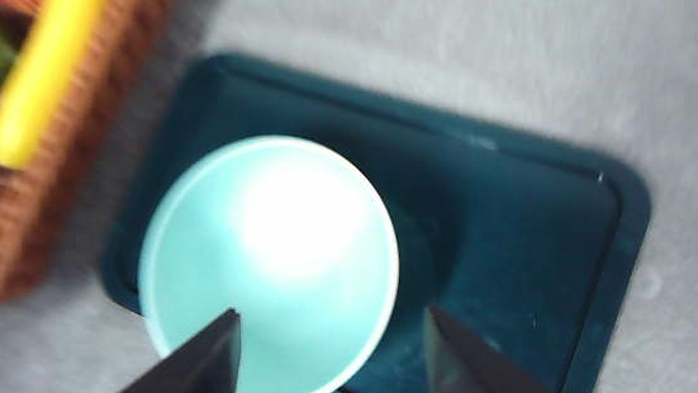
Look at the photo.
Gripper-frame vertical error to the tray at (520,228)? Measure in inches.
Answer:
Shift 1.8 in down.
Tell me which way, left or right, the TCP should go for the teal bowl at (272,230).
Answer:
Pretty sure it's left.
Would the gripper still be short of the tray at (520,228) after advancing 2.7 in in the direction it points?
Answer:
yes
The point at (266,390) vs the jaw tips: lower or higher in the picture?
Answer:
In the picture, the point at (266,390) appears lower than the jaw tips.
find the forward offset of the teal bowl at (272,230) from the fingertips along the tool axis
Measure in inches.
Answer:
6.9 in or so.
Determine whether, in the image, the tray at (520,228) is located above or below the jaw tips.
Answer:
In the image, the tray at (520,228) is above the jaw tips.
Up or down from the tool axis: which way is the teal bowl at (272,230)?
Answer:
It's down.
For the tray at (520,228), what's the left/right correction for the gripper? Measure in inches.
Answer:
Approximately 3.6 in to the right.
